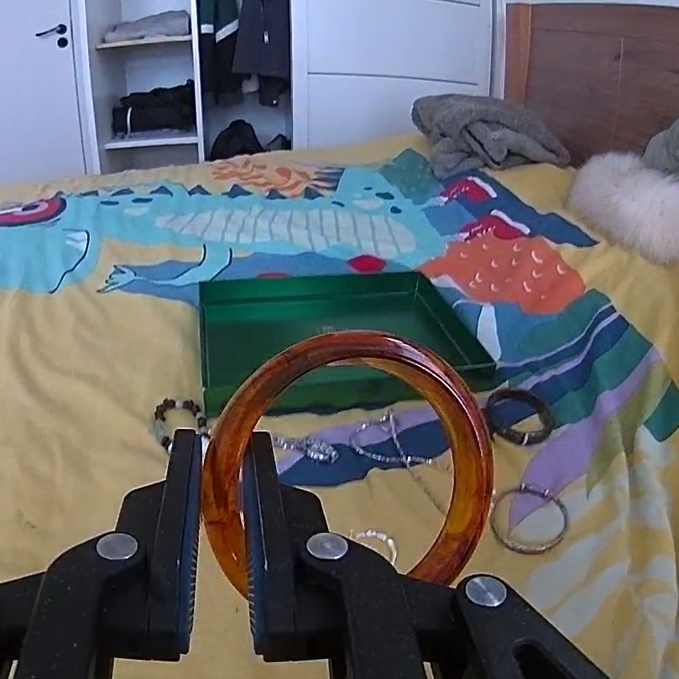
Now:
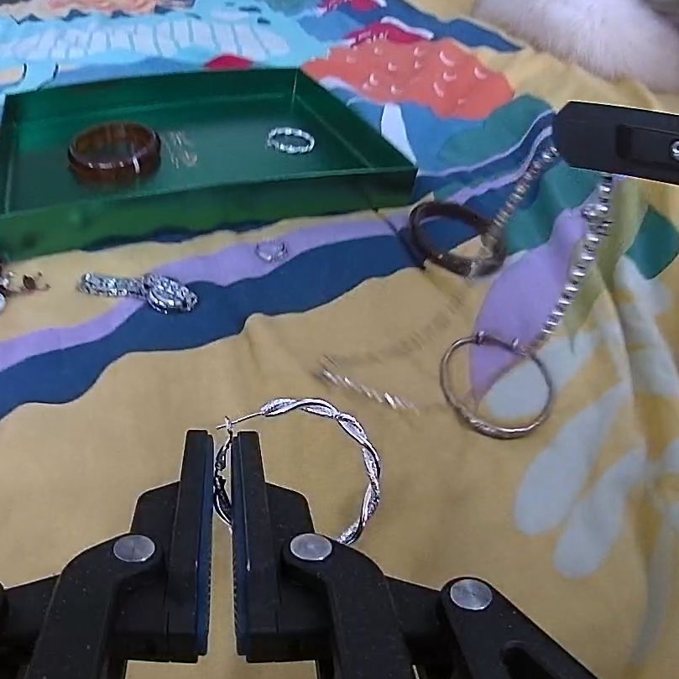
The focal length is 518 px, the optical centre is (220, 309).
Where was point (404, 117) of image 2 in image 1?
[497, 316]
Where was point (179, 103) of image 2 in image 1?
[329, 298]
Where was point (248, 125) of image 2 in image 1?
[380, 318]
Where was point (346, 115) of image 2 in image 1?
[451, 317]
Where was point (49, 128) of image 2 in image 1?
[230, 313]
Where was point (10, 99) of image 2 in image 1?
[201, 286]
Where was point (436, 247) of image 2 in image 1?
[502, 423]
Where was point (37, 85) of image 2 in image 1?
[218, 270]
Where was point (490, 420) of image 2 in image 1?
[517, 541]
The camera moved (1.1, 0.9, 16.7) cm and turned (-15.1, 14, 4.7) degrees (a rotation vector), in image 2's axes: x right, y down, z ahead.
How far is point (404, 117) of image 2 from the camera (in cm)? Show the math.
In image 1: (497, 316)
Lens distortion: too large to triangulate
Estimated depth ~ 44.7 cm
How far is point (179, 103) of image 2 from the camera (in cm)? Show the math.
In image 1: (329, 298)
Lens distortion: too large to triangulate
Estimated depth ~ 48.4 cm
